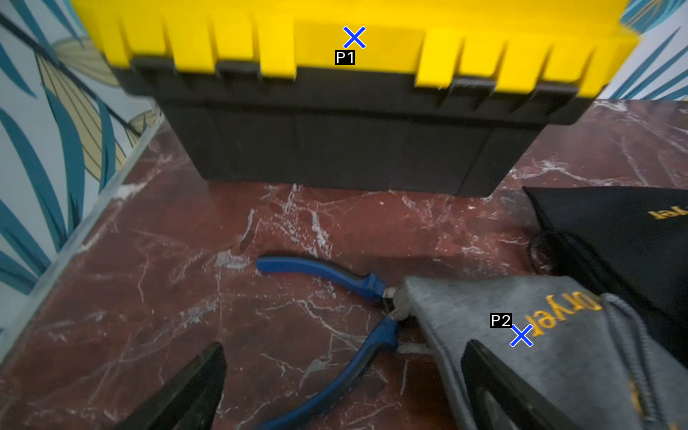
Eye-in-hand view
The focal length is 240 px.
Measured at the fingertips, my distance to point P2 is 9.7 centimeters.
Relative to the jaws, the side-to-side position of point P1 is 0.7 centimeters to the right.
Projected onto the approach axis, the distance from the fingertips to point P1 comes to 11.4 centimeters.
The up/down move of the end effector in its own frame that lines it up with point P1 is 11.1 centimeters up.
